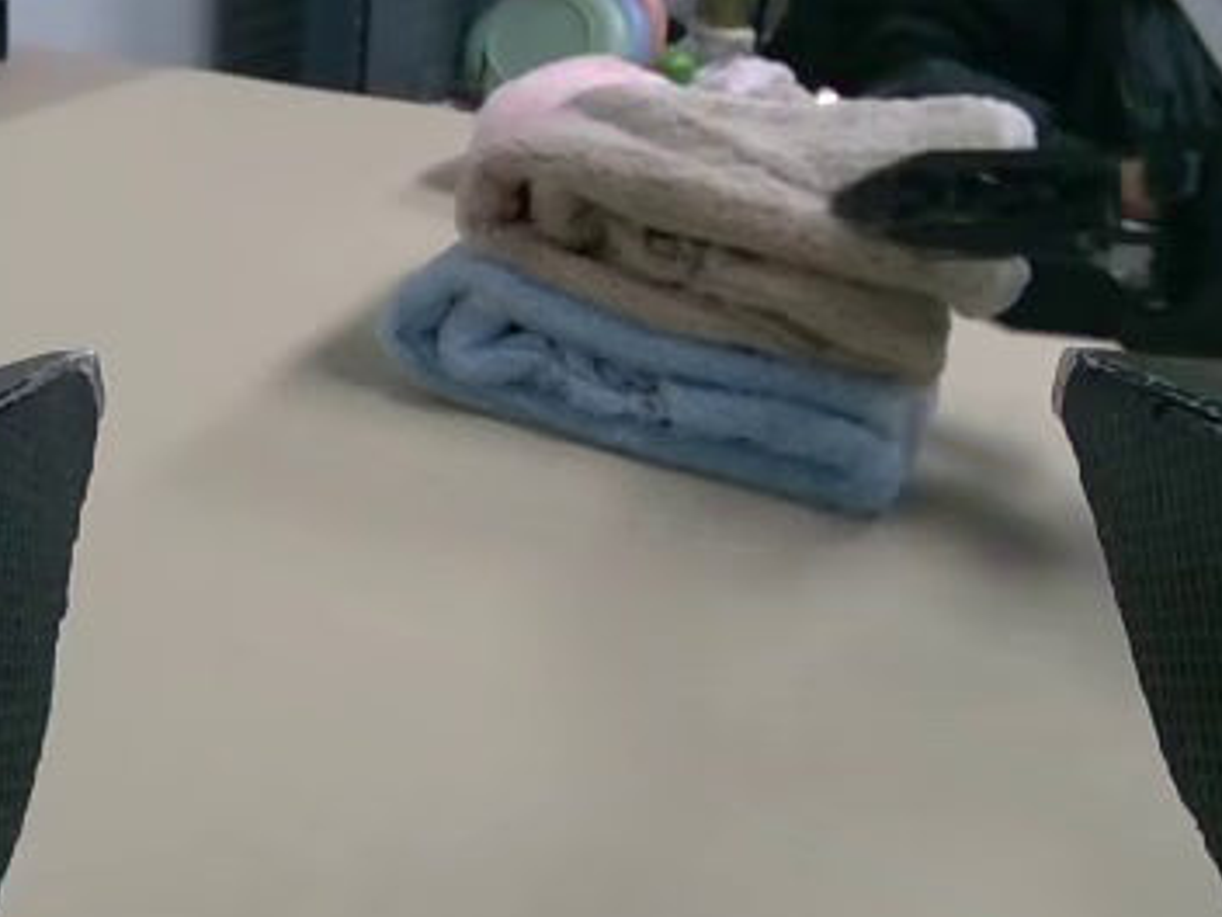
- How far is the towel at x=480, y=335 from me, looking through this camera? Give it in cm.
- Approximately 39.6 centimeters
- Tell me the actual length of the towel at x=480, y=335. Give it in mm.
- Approximately 152 millimeters
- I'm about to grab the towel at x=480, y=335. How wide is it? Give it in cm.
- Approximately 3.4 centimeters
